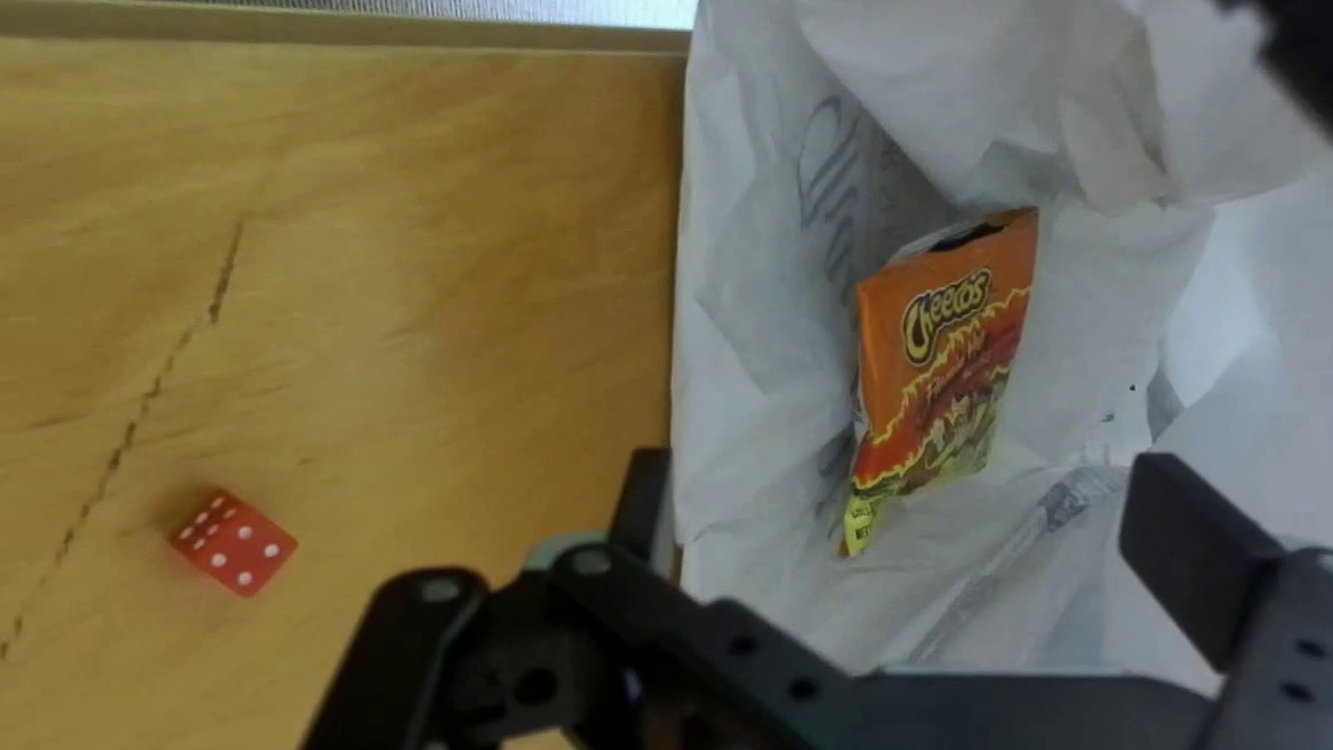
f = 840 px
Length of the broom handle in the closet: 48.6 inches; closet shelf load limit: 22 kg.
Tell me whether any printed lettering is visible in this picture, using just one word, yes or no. Yes
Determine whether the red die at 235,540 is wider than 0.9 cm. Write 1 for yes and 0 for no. 1
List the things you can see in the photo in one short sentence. There is a red die on a wooden surface, an orange Cheetos packet on a white plastic bag, and parts of a black gripper.
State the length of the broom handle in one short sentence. The broom handle is 48.6 inches long.
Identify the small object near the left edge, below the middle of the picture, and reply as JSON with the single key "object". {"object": "red die"}
